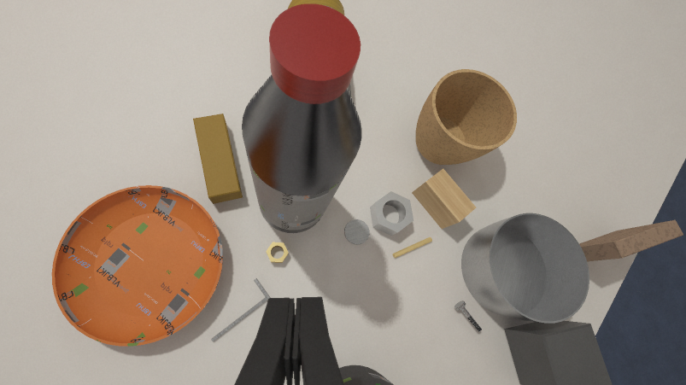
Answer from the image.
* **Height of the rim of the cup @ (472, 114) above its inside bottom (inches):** 2
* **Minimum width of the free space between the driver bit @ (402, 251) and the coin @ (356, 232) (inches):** 1
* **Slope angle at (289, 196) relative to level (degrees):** 90
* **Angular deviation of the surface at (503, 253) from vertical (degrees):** 90
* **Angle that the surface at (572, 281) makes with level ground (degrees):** 89
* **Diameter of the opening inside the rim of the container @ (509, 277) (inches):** 3
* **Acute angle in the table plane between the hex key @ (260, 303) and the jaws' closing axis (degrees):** 36
